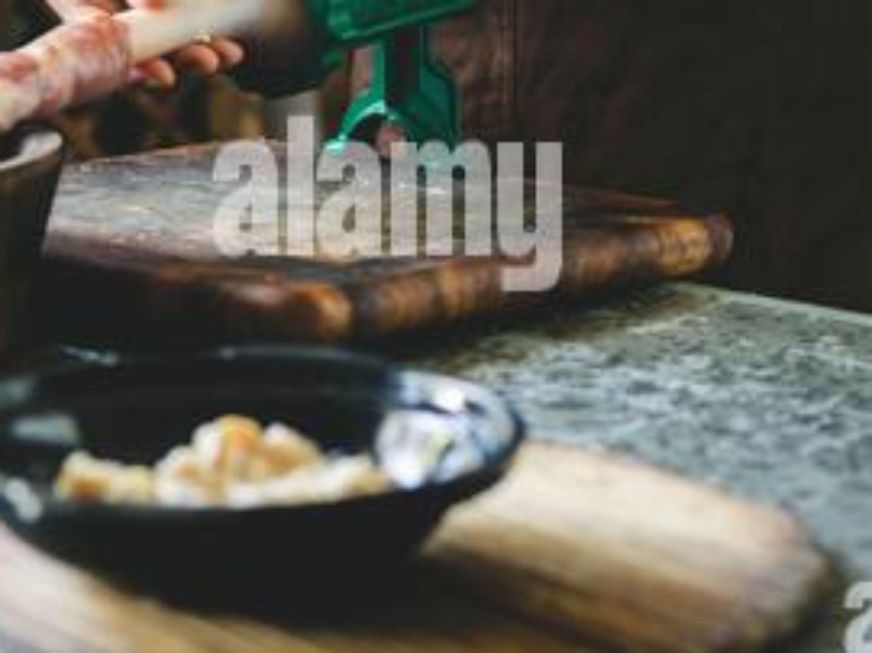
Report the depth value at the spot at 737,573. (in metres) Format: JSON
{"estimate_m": 1.309}

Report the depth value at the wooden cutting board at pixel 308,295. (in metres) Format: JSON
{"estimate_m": 1.604}

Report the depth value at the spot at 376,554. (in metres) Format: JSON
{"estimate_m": 1.263}

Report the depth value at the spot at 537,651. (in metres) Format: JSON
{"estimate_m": 1.250}

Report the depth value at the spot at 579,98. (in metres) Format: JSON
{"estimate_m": 2.048}

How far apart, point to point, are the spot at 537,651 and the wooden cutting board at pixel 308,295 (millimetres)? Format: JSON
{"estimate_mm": 387}

